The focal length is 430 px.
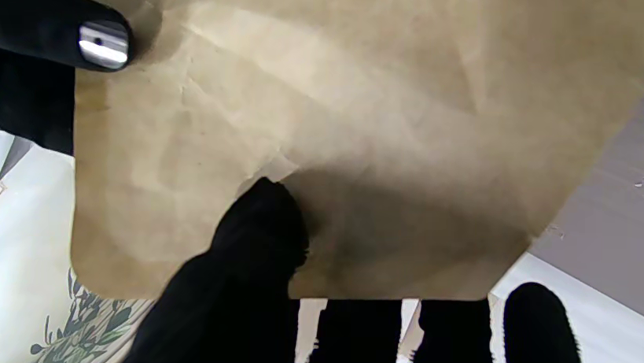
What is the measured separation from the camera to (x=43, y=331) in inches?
33.16

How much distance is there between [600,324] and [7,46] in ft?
1.657

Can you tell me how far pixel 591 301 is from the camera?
0.425 meters

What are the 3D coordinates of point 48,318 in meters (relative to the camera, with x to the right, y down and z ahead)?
(-0.552, 0.277, 0.856)

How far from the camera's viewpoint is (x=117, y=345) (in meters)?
0.712

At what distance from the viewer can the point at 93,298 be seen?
84.7 cm

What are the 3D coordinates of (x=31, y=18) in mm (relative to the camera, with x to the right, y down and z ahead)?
(-89, -49, 140)

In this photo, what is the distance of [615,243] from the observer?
1.073 feet

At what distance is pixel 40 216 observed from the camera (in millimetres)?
1036

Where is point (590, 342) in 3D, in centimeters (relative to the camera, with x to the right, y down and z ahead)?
(27.0, 16.2, 40.8)

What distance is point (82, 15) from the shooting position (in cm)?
14.2

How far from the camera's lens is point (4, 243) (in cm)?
103.6

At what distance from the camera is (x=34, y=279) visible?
932mm
